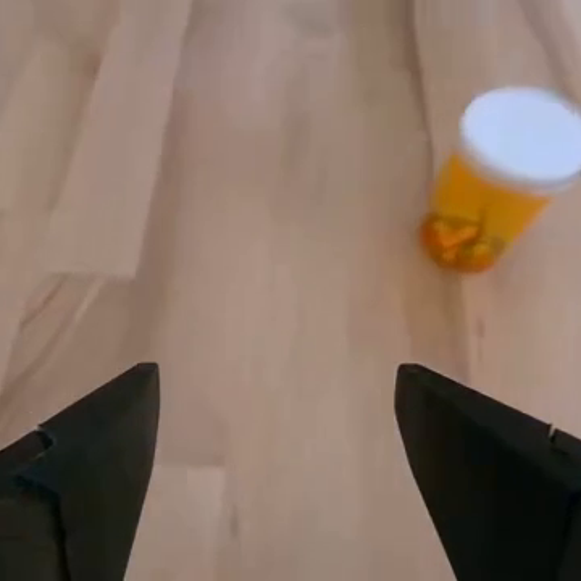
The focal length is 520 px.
The gripper needs to line up with the small orange medicine bottle @ (526, 146); what side-to-side move does that take in m? Use signs: + is right.
Answer: 0.092
Advance the TCP 0.05 m along its approach direction: would it remain short of the small orange medicine bottle @ (526, 146)? Reply YES or NO.
Answer: YES.
